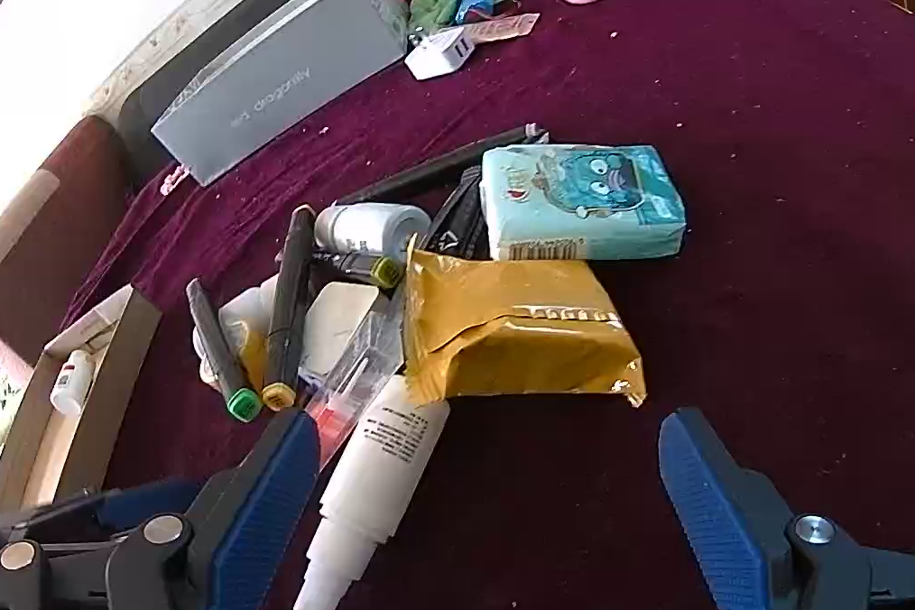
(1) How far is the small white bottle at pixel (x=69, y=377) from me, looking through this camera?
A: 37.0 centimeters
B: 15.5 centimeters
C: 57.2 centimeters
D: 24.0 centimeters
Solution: A
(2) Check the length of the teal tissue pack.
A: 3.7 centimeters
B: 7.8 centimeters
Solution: B
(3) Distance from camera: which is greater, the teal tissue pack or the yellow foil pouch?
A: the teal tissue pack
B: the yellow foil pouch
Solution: A
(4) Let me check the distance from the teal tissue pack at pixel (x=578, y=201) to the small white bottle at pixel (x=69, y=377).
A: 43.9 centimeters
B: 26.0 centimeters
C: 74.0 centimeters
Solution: A
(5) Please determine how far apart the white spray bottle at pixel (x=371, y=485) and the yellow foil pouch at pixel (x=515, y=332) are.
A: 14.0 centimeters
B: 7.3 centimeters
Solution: B
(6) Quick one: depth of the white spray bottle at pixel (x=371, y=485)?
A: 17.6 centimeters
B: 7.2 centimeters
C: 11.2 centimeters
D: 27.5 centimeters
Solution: A
